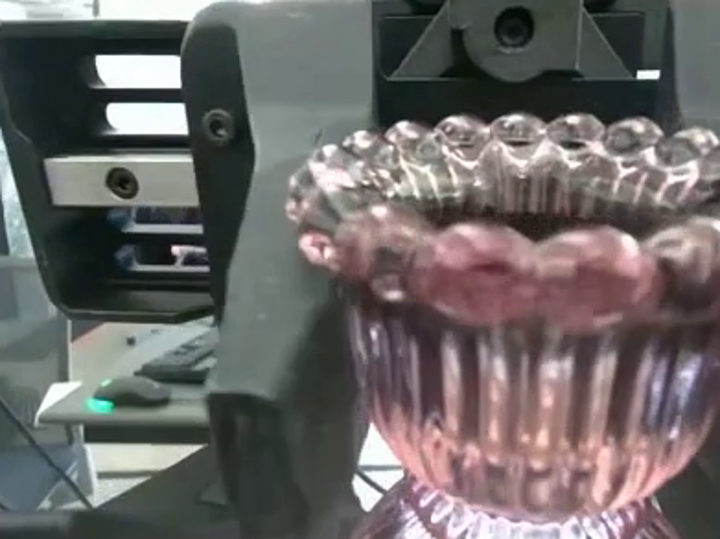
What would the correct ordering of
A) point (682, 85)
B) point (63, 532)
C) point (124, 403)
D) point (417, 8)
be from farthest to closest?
point (124, 403) → point (417, 8) → point (682, 85) → point (63, 532)

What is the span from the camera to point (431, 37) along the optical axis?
0.334 ft

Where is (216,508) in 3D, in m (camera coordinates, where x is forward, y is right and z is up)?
(0.060, -0.014, -0.023)

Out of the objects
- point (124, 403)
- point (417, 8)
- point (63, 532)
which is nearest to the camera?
point (63, 532)

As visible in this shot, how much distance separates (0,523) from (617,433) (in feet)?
0.180

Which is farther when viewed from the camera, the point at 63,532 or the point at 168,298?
the point at 168,298

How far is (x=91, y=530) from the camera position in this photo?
0.038m

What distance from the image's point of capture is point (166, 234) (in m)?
0.125

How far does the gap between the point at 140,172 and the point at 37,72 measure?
0.079ft

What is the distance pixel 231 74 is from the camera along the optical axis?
9.1 cm

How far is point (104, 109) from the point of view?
0.120 metres

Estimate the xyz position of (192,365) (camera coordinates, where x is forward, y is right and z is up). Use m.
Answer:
(1.123, -0.297, -0.174)

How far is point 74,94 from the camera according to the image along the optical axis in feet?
0.389

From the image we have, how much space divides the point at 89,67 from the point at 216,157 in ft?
0.130

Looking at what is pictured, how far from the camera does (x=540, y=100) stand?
0.324 ft

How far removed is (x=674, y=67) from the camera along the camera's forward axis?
8.4 centimetres

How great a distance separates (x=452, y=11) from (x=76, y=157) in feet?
0.238

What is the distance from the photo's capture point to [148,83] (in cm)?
11.7

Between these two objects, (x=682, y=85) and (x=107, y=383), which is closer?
(x=682, y=85)

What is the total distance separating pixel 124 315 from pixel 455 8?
8.3 cm

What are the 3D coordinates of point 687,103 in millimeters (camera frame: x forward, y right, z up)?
(81, 47, 24)

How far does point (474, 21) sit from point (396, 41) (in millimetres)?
15
